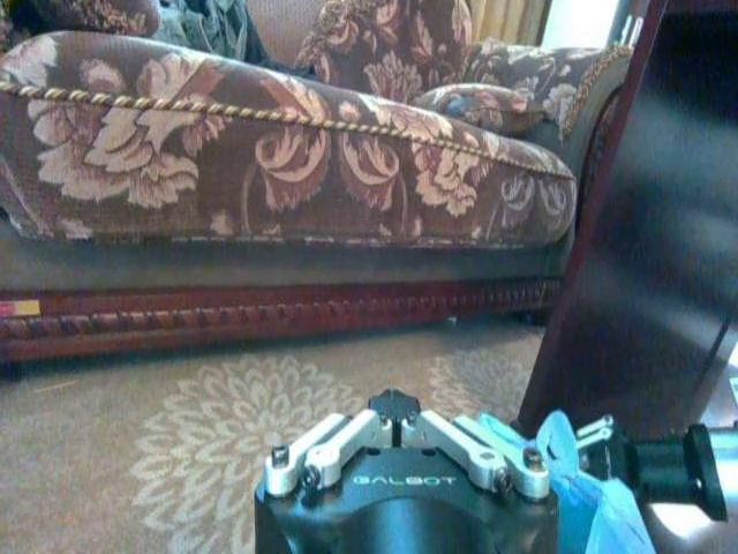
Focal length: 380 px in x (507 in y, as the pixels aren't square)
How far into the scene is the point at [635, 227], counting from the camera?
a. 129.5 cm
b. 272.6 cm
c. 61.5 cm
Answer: c.
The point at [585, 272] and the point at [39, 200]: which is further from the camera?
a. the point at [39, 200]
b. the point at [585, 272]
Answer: b.
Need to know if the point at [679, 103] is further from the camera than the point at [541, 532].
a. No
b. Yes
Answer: b.
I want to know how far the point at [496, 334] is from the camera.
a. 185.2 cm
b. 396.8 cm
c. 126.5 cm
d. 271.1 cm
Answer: c.
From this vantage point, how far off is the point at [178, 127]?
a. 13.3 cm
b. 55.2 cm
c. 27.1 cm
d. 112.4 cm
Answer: b.
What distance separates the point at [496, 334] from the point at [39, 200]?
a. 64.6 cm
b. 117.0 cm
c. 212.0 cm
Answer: b.
